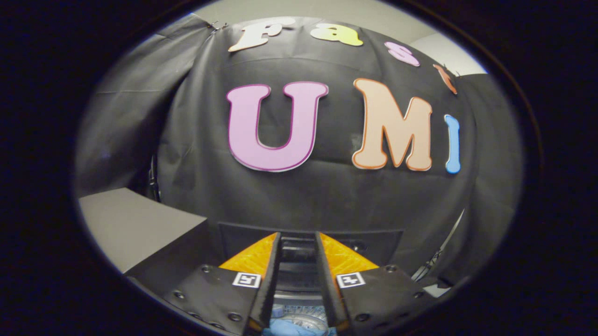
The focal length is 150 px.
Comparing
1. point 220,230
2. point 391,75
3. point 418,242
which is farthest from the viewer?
point 418,242

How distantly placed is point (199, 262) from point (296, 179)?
335 mm

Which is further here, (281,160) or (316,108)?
(281,160)

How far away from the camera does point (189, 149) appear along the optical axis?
1.369 feet

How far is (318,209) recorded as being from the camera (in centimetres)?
43.5

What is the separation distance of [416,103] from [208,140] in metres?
0.704

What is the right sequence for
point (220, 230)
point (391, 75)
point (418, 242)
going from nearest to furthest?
point (220, 230) < point (391, 75) < point (418, 242)

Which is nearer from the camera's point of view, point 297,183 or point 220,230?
point 220,230

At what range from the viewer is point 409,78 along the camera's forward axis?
34.8cm

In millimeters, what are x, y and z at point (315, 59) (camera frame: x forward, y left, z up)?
(349, -39, 413)

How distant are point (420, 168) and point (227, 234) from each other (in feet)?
1.871

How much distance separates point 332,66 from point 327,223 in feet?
1.836

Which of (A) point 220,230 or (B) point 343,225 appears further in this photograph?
(B) point 343,225

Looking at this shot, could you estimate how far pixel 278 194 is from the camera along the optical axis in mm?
439

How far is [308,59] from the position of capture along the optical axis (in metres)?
0.349

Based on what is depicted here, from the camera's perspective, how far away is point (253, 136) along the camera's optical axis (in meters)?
0.407

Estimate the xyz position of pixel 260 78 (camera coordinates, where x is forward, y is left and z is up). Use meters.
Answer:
(0.369, 0.129, 0.336)

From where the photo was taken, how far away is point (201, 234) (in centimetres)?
20.3

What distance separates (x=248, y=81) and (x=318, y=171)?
1.281ft

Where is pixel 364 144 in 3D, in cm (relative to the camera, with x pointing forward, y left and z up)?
(36.8, -15.9, 8.7)

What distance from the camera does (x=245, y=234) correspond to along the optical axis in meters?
0.234

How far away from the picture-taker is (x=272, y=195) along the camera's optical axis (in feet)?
1.447

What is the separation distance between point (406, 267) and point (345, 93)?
2.911ft
